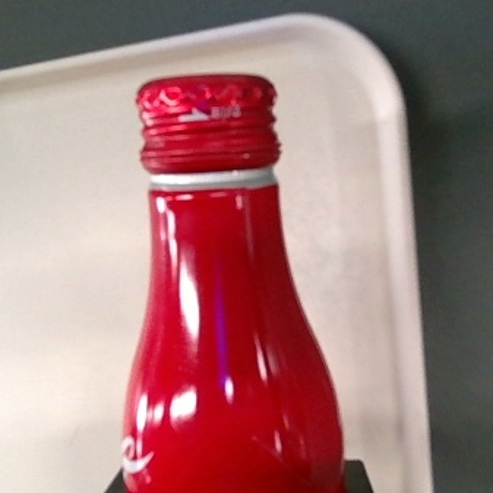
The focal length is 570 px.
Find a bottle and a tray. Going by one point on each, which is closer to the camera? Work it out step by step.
Bottle: pixel (231, 424), depth ~ 11.3 cm
Tray: pixel (0, 420), depth ~ 24.2 cm
Comparison: 11.3 < 24.2
Closer: bottle
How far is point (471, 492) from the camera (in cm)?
20.1
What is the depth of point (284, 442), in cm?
11.5
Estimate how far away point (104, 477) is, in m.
0.24
